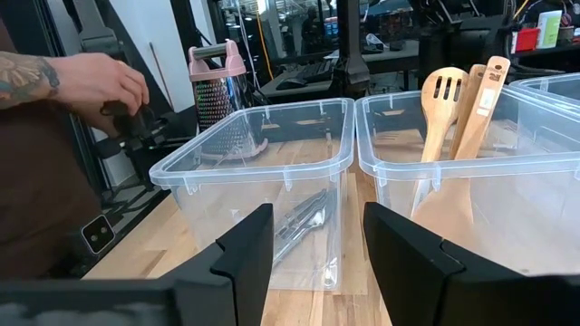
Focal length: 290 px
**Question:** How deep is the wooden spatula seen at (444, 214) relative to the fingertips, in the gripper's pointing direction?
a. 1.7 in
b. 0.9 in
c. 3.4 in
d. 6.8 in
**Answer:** c.

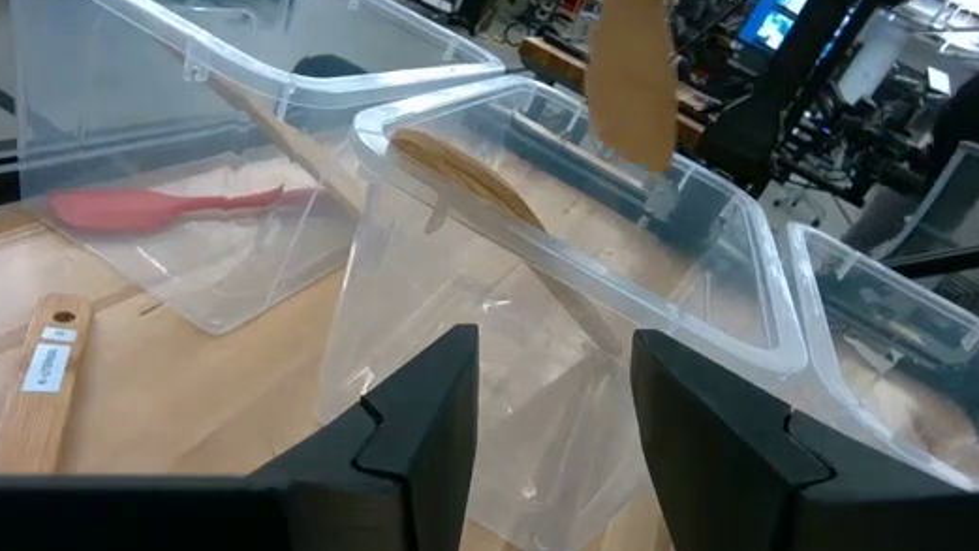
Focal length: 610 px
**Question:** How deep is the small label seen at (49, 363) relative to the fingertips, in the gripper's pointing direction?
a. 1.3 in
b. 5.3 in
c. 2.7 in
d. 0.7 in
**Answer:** b.

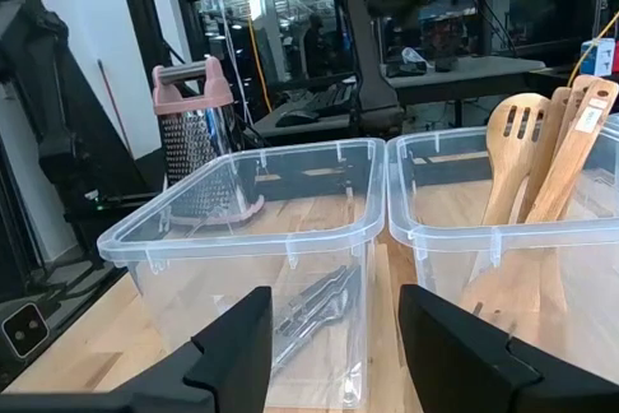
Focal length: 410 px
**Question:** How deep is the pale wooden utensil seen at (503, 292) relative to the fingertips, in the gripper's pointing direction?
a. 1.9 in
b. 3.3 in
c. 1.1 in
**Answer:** b.

